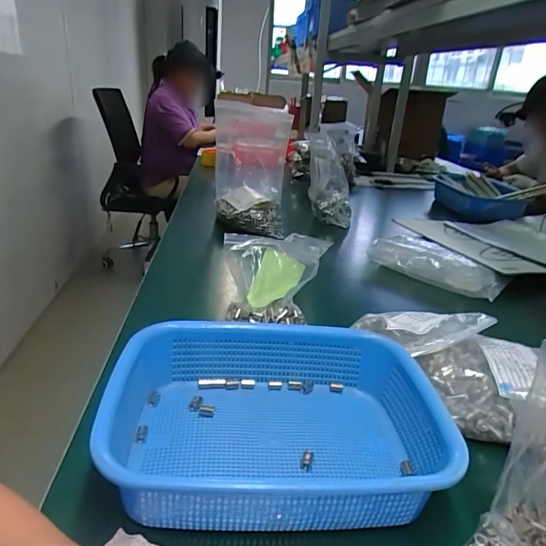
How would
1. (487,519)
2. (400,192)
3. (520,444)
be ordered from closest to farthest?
1. (487,519)
2. (520,444)
3. (400,192)

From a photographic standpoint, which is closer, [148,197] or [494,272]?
[494,272]

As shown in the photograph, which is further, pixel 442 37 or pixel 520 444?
pixel 442 37

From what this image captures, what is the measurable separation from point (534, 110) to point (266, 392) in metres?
1.60

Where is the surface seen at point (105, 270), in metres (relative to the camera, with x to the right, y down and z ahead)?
(-1.074, -0.016, 2.757)

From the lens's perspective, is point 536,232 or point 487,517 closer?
point 487,517

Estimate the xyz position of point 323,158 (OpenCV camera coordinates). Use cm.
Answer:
(12.8, -29.0, 109.0)

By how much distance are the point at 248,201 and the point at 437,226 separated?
0.49 metres

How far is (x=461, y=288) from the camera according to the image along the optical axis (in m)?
0.80

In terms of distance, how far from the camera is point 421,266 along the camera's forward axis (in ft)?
2.69

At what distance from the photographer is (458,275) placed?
0.79 metres

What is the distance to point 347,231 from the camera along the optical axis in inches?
42.65

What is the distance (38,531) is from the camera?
0.859ft

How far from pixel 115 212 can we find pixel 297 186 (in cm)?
129.8

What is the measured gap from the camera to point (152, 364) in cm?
45.8

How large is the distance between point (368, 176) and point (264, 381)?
1.34 meters

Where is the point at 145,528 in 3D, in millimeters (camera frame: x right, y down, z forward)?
(-95, 190, 321)

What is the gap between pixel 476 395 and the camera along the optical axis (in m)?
0.47

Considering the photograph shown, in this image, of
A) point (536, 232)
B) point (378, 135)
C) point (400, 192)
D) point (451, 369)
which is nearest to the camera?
point (451, 369)

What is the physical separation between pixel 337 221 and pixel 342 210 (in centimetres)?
3.1

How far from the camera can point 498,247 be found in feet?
3.13

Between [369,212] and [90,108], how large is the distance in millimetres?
1752

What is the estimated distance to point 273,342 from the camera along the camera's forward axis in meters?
0.48
